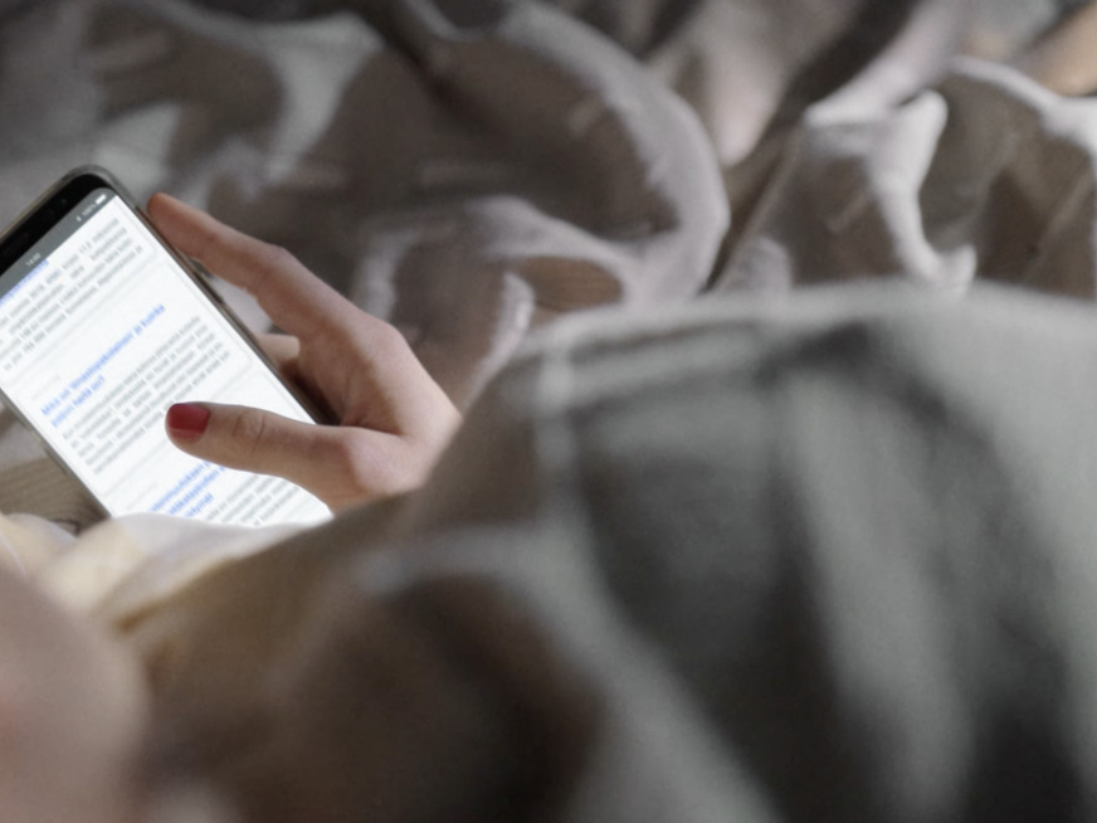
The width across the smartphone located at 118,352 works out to 6.9 centimeters.
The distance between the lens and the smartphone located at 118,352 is 44.6 centimeters.
